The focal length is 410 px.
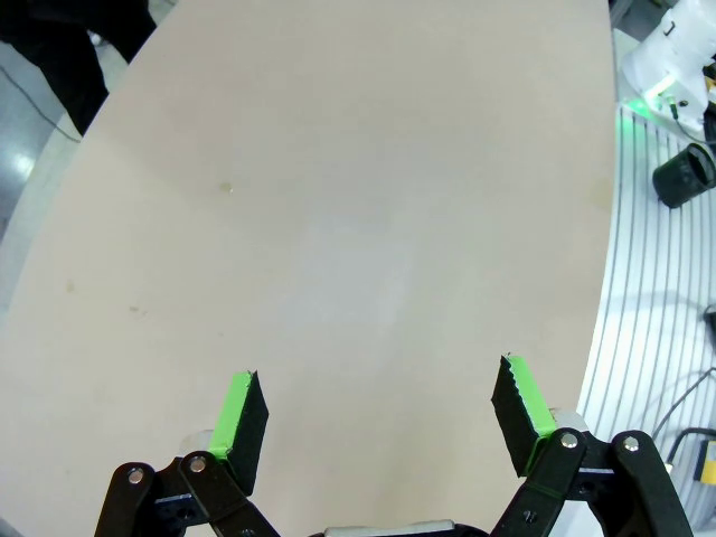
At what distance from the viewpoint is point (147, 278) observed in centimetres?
35.7

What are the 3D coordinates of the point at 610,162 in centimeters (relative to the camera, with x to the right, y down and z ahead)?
(30.0, -13.3, 40.6)

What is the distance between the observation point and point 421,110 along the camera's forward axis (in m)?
0.41

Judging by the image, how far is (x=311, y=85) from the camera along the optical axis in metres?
0.41

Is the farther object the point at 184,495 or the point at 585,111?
the point at 585,111

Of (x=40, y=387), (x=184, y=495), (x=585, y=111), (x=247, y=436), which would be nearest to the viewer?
(x=184, y=495)

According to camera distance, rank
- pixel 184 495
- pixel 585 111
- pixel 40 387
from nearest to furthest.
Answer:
pixel 184 495, pixel 40 387, pixel 585 111

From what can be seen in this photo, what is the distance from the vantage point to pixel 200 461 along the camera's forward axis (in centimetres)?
9.1

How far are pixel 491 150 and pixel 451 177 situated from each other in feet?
0.19

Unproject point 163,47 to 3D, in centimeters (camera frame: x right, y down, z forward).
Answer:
(-24.6, -28.8, 41.9)

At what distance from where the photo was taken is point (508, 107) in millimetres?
412

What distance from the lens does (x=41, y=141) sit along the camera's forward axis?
137.7 centimetres

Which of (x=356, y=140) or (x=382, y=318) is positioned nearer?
(x=382, y=318)

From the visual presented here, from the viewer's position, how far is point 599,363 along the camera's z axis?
0.51 metres

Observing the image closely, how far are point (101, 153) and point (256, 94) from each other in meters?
0.19

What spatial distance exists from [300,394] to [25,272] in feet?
1.13

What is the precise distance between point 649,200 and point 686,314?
20.9cm

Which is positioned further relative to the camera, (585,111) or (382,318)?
(585,111)

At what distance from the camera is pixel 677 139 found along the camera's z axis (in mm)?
623

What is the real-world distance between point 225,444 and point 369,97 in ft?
1.28

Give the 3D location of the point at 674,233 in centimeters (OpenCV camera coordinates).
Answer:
(56.1, -7.3, 56.3)

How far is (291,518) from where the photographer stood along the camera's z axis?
0.32 m

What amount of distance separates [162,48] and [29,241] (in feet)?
4.63
